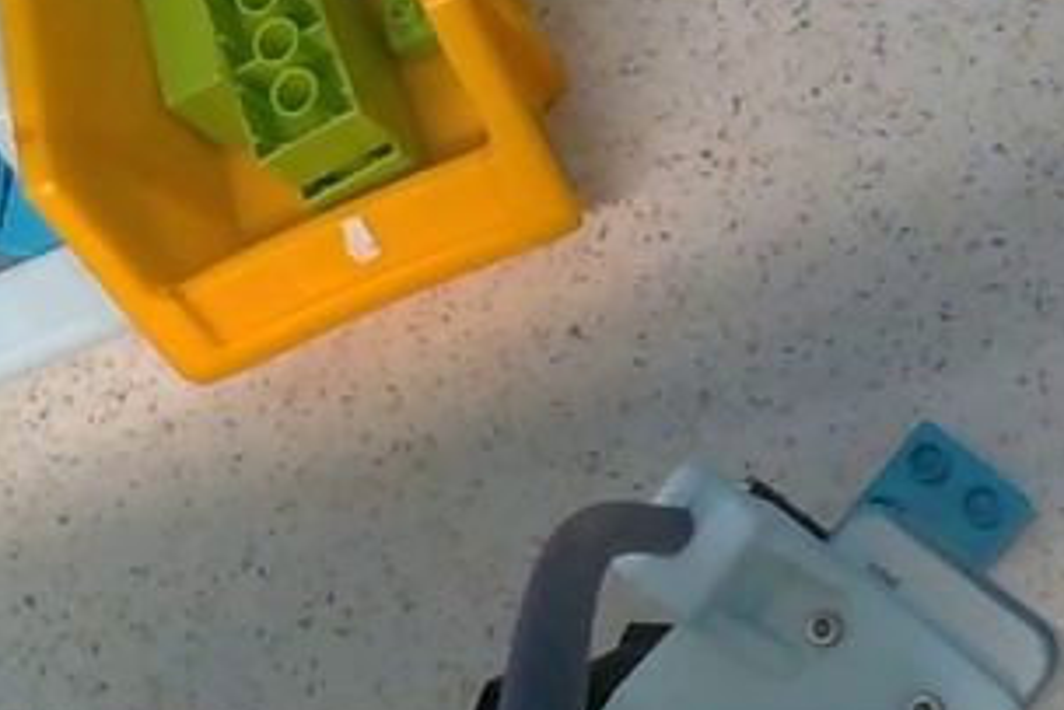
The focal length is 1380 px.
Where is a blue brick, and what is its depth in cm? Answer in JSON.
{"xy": [950, 491], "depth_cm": 32.8}
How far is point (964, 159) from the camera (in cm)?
34.6
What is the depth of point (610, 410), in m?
0.364
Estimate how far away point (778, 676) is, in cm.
21.0
